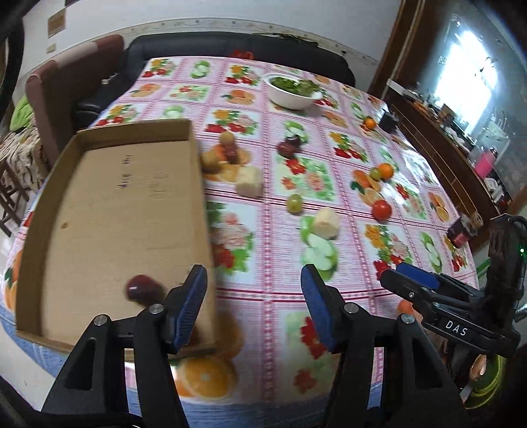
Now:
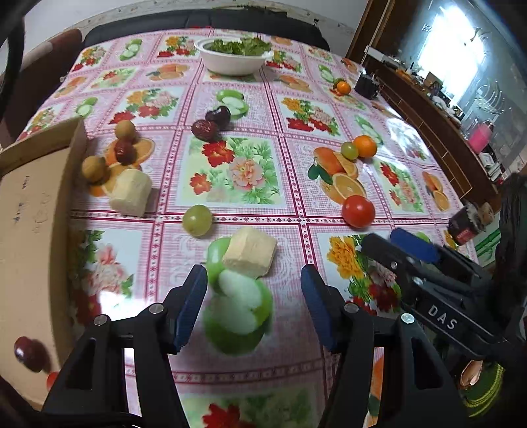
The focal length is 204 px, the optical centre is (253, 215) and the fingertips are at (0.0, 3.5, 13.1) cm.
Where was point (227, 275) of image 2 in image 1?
[312, 236]
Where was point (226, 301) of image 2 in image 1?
[312, 250]
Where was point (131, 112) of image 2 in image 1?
[221, 126]
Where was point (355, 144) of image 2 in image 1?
[379, 169]
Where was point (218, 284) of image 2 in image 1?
[308, 241]
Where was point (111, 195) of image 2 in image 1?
[230, 182]
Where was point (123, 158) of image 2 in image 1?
[232, 159]
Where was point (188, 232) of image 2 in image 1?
[289, 210]
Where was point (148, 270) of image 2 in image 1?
[263, 229]
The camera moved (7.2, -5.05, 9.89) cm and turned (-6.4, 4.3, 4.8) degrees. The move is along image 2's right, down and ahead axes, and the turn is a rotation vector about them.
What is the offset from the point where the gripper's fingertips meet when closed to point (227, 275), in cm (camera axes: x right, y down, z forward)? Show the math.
Same point in image 1: (312, 236)
Lens distortion: too large to triangulate
Depth by eye ~ 14.3 cm
Right of the camera = (x - centre x) * depth / focal length = (227 - 253) * 14.3 / 204 = -1.8 cm
Down from the camera = (y - centre y) * depth / focal length = (275 - 215) * 14.3 / 204 = 4.2 cm
From the fingertips = (right, down, depth) - fingertips = (-1.8, 4.2, 14.3) - (0.0, 3.5, 13.1) = (-1.8, 0.7, 1.2) cm
Between the fingers? maybe
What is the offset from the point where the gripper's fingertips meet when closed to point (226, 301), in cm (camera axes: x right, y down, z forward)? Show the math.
Same point in image 1: (312, 250)
Lens distortion: small
With the camera's turn undone = (312, 250) rotated by (6.4, -4.3, -4.8) degrees = (297, 222)
Disparity in y = 222 - 301 = -79 px
Pixels from centre = 222 - 215 = 7 px
Depth = (focal length * move down - pixels from centre * move ahead) / disparity = (204 * (-5.05) - 7 * 9.89) / (-79) = (-1030.2 - 69.23) / (-79) = -1099.43 / (-79) = 13.9 cm
Right of the camera ~ -2.0 cm
Down from the camera ~ 6.2 cm
From the fingertips = (right, down, depth) - fingertips = (-2.0, 6.2, 13.9) - (0.0, 3.5, 13.1) = (-2.0, 2.7, 0.8) cm
Between the fingers? no
